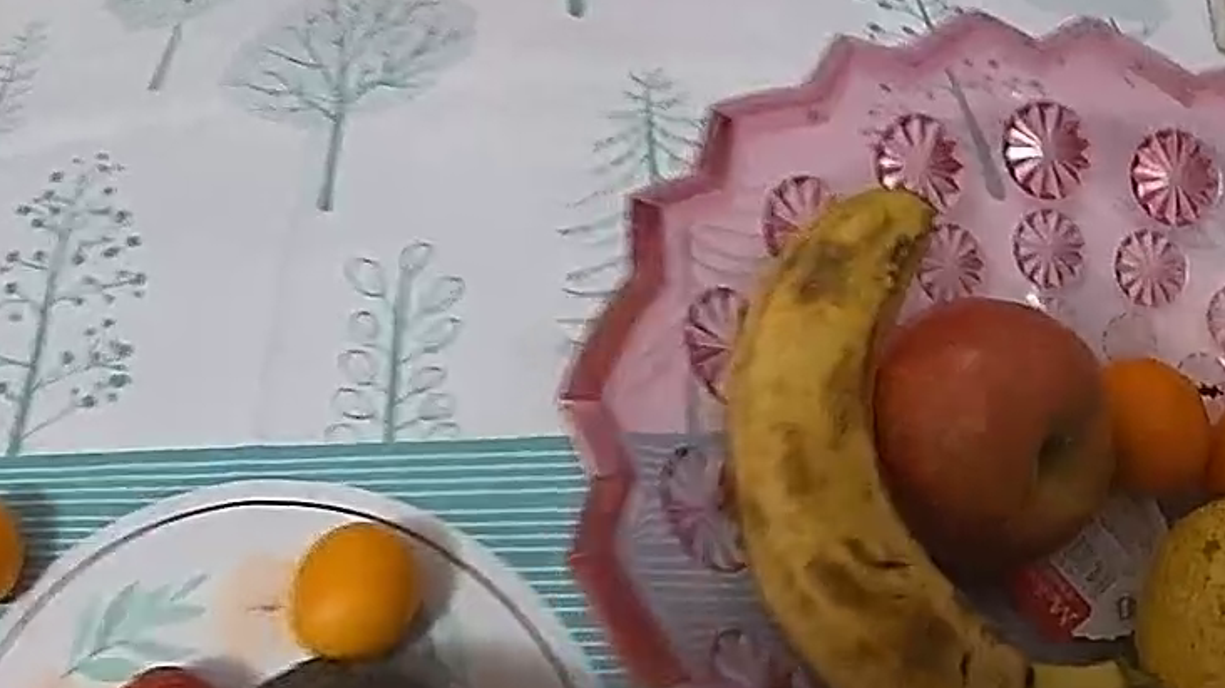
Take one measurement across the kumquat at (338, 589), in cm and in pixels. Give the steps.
Physical size ≈ 3.4 cm
Opposite edges: (289, 581), (424, 604)
Size in the image = √((424 − 289)² + (604 − 581)²) = 137 px
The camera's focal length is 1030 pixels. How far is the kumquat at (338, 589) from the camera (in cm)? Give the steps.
Depth = focal length × physical size / size in the image = 1030 × 3.4 / 137 = 25.6 cm
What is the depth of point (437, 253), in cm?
31.4
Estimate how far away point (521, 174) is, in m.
0.327
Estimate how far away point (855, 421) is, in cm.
21.7
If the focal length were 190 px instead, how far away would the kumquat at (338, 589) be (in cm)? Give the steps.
Depth = focal length × physical size / size in the image = 190 × 3.4 / 137 = 4.7 cm
